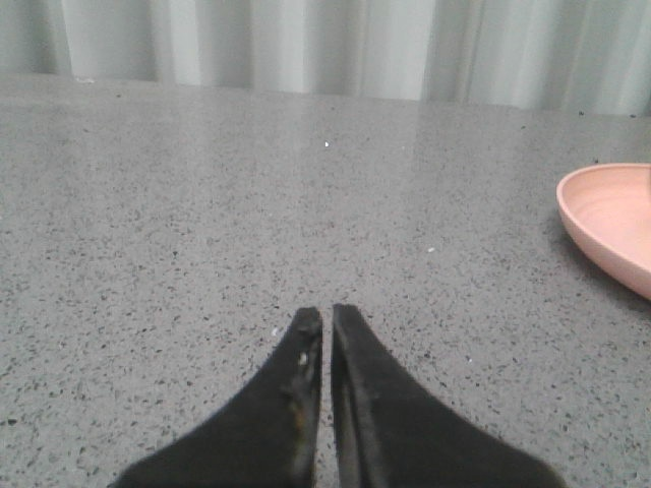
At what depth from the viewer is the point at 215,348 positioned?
22.1cm

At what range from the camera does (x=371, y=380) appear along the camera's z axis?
0.265 ft

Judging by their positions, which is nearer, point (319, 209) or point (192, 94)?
point (319, 209)

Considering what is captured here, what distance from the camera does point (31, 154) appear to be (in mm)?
417

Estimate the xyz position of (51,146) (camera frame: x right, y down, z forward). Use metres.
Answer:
(-0.235, -0.066, 0.434)

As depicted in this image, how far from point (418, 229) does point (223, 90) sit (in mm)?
414

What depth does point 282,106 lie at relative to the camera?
0.604 meters

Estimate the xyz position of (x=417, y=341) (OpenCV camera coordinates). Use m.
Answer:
(0.042, 0.055, 0.233)

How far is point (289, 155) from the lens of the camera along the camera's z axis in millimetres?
450

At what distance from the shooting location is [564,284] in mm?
282

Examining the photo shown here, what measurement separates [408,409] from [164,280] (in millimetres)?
217

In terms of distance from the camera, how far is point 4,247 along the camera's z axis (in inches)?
11.25

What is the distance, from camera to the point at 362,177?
41.3 cm

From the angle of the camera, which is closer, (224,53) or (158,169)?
(158,169)

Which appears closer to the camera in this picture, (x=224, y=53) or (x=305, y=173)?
(x=305, y=173)

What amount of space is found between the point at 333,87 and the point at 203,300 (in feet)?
1.611

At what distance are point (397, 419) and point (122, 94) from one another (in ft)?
2.030

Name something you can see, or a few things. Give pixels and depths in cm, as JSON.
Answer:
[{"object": "pink plate", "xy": [610, 218], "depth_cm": 35.2}]
